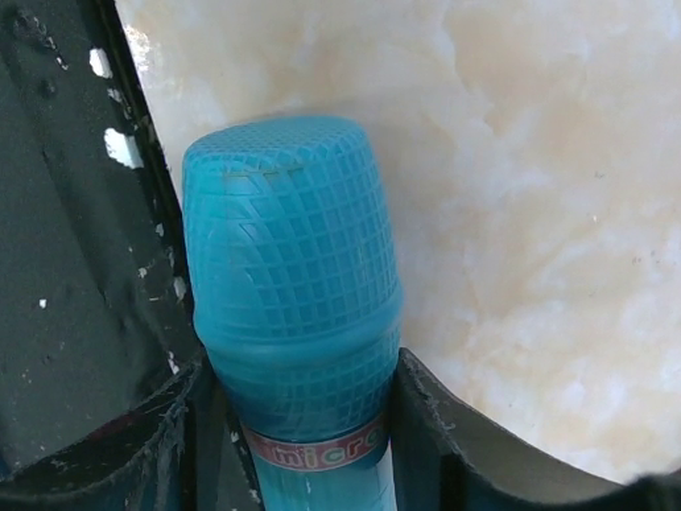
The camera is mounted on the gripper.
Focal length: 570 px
**Question:** Quick one: depth of the point at (x=209, y=419)? A rough figure will do. Don't use digits.
**Answer:** eleven centimetres

**Question:** Where along the depth axis is the point at (x=679, y=254), counting from the camera? A rough figure will do. Don't use digits.
**Answer:** seventeen centimetres

**Question:** distance from camera to the point at (x=213, y=194)? A rough figure will do. Don't use digits.
**Answer:** eleven centimetres

**Question:** Relative to the camera, is the point at (x=363, y=135) farther off than the point at (x=104, y=353)?
**Answer:** no

**Question:** I want to know how far the point at (x=104, y=353) is from the point at (x=213, y=194). A rough figure will do. Don't use digits.
**Answer:** six centimetres

**Question:** Compute the depth of the point at (x=219, y=276) in camera coordinates. A rough figure will do. Don't use digits.
**Answer:** eleven centimetres

